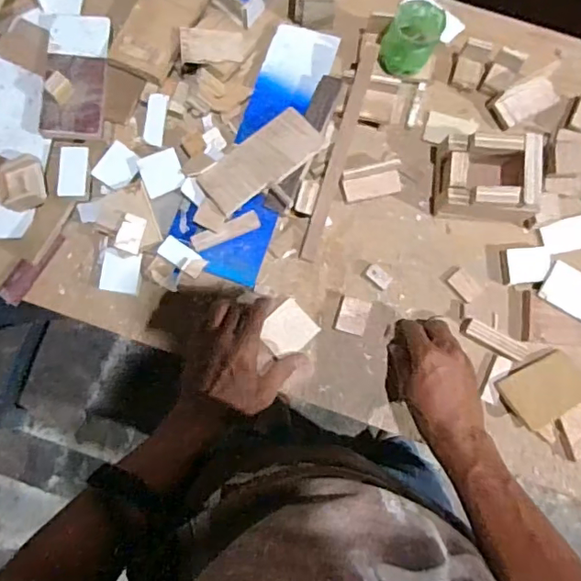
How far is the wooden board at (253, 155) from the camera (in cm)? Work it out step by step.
Endpoints: (208, 198), (311, 125)
True size ≈ 14.0 cm
Apparent size = sqrt((311 - 208)^2 + (198 - 125)^2) = 126 px
Focal length ≈ 530 px
Distance = focal length * true size / apparent size = 530 * 14.0 / 126 = 58.9 cm
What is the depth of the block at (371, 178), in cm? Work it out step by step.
Endpoints: (341, 189), (400, 174)
True size ≈ 6.9 cm
Apparent size = sqrt((400 - 341)^2 + (189 - 174)^2) = 61 px
Distance = focal length * true size / apparent size = 530 * 6.9 / 61 = 60.0 cm
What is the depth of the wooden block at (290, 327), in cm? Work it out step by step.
Endpoints: (268, 347), (307, 313)
True size ≈ 5.9 cm
Apparent size = sqrt((307 - 268)^2 + (347 - 313)^2) = 52 px
Distance = focal length * true size / apparent size = 530 * 5.9 / 52 = 60.1 cm
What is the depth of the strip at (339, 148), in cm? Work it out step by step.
Endpoints: (372, 40), (307, 260)
True size ≈ 26.0 cm
Apparent size = sqrt((372 - 307)^2 + (260 - 40)^2) = 229 px
Distance = focal length * true size / apparent size = 530 * 26.0 / 229 = 60.2 cm
